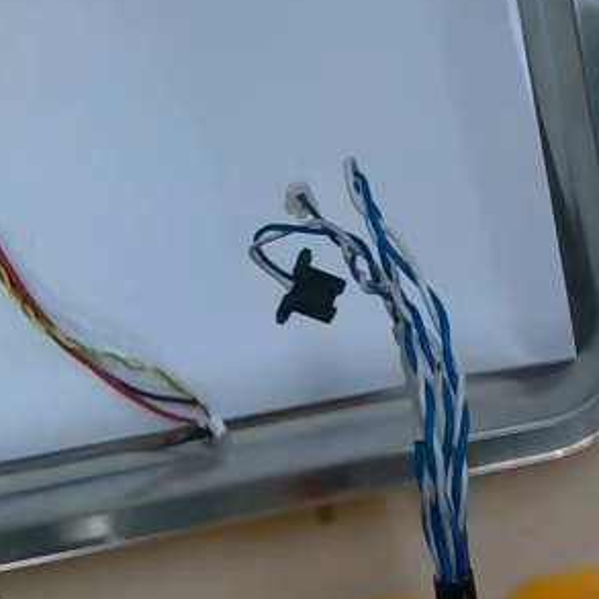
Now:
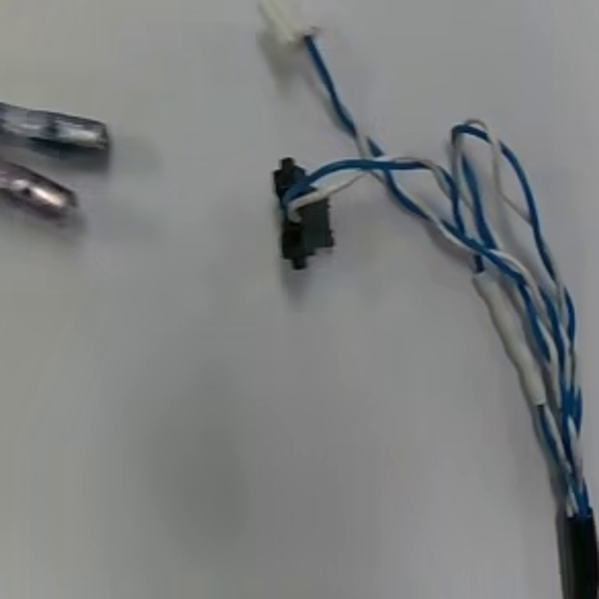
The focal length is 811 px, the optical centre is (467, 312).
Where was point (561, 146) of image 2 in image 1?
out of view
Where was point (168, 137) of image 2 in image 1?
out of view
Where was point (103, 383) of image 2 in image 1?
[140, 53]
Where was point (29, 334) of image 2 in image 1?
[101, 30]
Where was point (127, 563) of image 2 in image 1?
[162, 151]
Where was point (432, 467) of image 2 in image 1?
[315, 84]
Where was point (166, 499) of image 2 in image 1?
[179, 114]
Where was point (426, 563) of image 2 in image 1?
[319, 139]
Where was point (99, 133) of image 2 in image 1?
out of view
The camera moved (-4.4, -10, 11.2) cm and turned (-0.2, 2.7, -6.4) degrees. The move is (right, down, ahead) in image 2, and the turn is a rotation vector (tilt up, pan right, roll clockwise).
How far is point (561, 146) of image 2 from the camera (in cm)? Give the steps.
Match in image 1: out of view, so can't triangulate
Depth ≈ 12.5 cm
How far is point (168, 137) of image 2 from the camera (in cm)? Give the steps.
Match in image 1: out of view, so can't triangulate
Depth ≈ 11.9 cm
